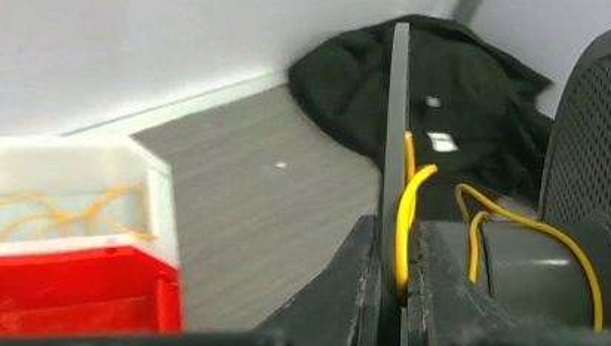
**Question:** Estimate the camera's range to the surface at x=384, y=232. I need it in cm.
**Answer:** The surface at x=384, y=232 sits about 12.1 cm away.

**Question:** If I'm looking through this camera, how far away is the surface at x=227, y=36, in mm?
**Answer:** That's 763 mm.

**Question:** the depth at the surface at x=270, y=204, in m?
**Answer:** Roughly 0.718 m.

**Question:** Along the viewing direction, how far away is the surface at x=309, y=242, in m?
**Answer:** Approximately 0.697 m.

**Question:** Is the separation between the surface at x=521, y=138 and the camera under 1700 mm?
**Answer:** Yep.

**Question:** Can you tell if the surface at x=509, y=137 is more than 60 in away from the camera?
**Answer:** Nope.

